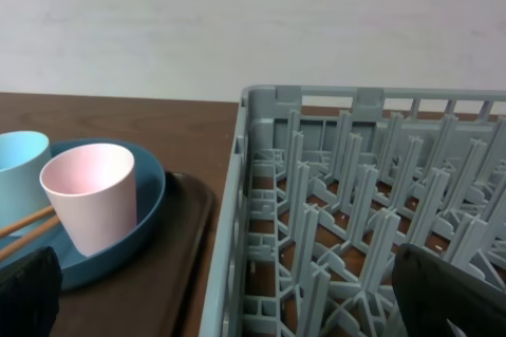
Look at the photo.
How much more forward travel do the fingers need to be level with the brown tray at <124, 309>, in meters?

0.120 m

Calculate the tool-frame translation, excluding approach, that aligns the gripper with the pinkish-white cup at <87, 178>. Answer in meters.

Left: 0.122 m, down: 0.083 m

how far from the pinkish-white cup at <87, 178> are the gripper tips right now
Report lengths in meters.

0.251 m

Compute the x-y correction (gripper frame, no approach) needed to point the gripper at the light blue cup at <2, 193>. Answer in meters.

Left: 0.185 m, down: 0.083 m

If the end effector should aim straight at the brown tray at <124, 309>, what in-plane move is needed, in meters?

Left: 0.075 m, down: 0.155 m

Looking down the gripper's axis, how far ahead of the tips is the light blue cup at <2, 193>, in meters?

0.174 m

